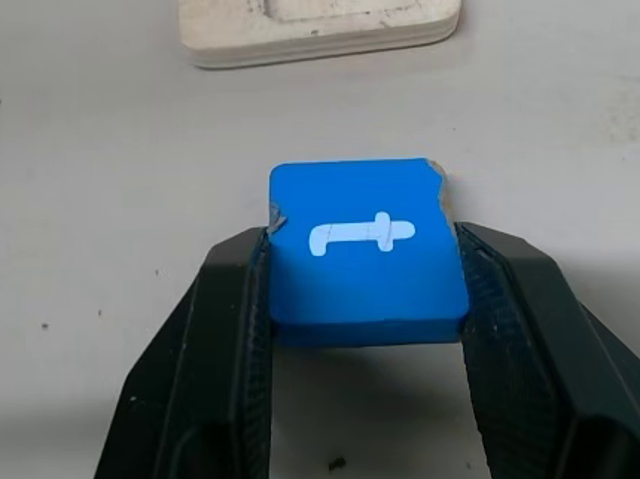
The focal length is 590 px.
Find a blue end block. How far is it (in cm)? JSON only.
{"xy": [366, 259], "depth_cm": 9.1}
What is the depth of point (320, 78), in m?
0.12
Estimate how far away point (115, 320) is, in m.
0.10
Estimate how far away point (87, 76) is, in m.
0.12
